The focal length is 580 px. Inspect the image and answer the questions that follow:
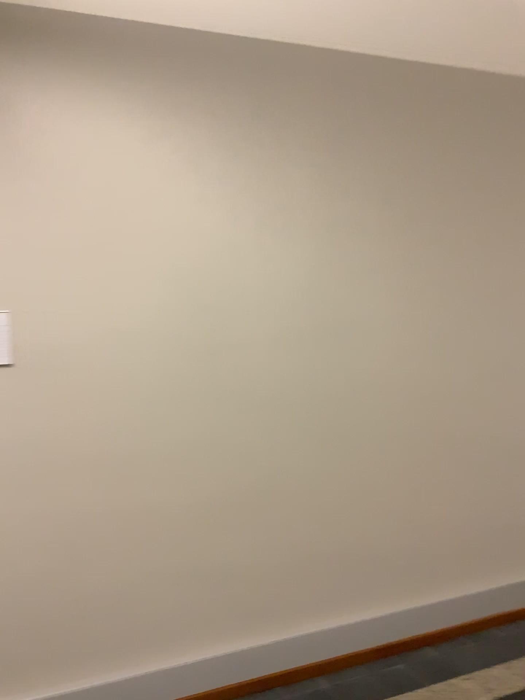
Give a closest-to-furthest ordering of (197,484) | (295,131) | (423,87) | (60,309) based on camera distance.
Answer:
(60,309) → (197,484) → (295,131) → (423,87)

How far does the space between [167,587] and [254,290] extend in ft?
4.54

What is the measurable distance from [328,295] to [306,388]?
18.5 inches

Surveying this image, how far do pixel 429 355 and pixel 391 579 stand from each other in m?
1.16

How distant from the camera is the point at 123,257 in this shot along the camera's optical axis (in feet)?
8.22

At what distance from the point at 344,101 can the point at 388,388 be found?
147cm

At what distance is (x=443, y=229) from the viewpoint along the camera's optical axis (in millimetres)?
3135

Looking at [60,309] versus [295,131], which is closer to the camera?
[60,309]

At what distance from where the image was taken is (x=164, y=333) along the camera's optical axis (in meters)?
2.56

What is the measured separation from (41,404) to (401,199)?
203cm

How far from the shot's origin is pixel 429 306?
309 centimetres

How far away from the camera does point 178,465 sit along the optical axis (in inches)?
101

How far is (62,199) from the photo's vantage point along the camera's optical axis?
7.94 feet

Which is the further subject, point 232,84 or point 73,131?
point 232,84

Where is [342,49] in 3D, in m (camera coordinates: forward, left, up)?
(2.94, -0.41, 1.48)

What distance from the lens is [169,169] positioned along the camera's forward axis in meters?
2.60

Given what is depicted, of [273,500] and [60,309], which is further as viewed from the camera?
[273,500]

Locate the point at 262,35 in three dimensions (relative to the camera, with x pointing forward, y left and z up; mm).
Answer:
(2777, -6, 1467)

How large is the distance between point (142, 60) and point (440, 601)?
300cm

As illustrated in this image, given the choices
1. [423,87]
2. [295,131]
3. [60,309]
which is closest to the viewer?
[60,309]

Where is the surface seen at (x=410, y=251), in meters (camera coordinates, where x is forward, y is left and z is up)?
(3.05, -0.78, 0.48)

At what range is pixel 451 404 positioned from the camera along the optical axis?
3.12 m

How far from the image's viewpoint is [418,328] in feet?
10.0
